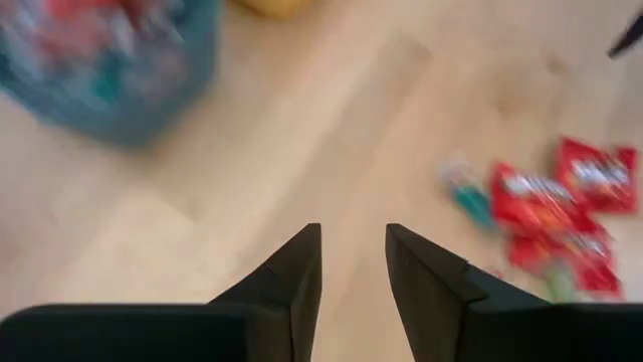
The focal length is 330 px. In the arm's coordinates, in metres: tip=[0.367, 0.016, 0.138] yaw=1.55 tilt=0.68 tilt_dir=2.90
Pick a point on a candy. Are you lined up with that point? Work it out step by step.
Candy: pixel (549, 217)
Where the gripper would land, going straight down: (304, 268)
Error right in the picture ≈ 0.197 m
Error up in the picture ≈ 0.039 m
Picture right, in the arm's axes = (cos(yaw), sin(yaw)) = (cos(1.55), sin(1.55)) = (0.021, 1.000)
Picture up, in the arm's axes = (-sin(yaw), cos(yaw)) = (-1.000, 0.021)
Move = error right * picture right + error up * picture up = 0.197 * (0.021, 1.000) + 0.039 * (-1.000, 0.021) = (-0.035, 0.198) m
New position = tip + move = (0.367, 0.016) + (-0.035, 0.198) = (0.332, 0.214) m
Distance to move = sqrt((-0.035)^2 + 0.198^2) = 0.201 m
Lined up (within 0.02 m)? 0.201 >= 0.02, so no
